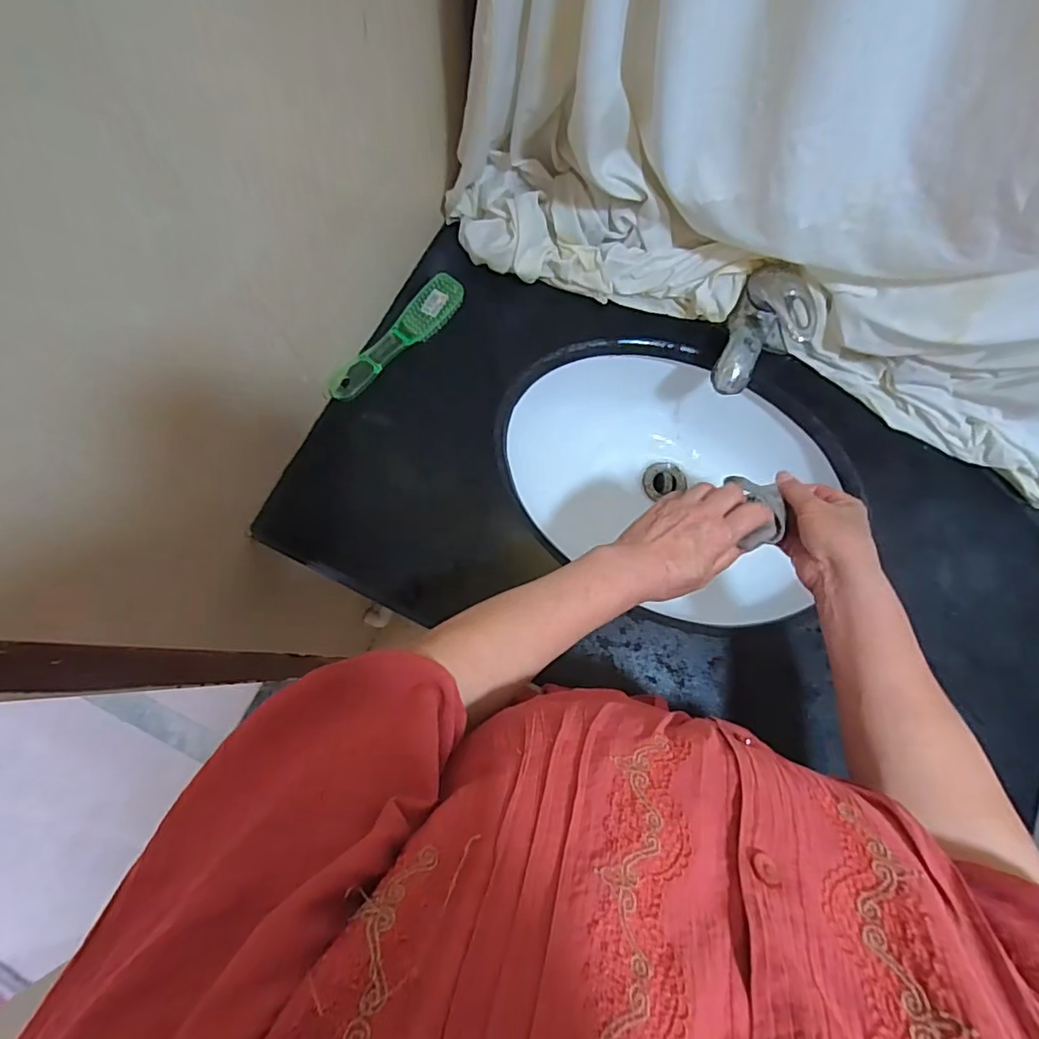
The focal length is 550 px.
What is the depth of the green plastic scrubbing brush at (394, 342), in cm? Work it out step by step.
Edges: (457, 280), (343, 401)
True size across the line of sight ≈ 18.9 cm
Size in the image = √((457 − 343)² + (401 − 280)²) = 166 px
Distance from the camera = focal length × true size ÷ size in the image = 550 × 18.9 ÷ 166 = 62.6 cm
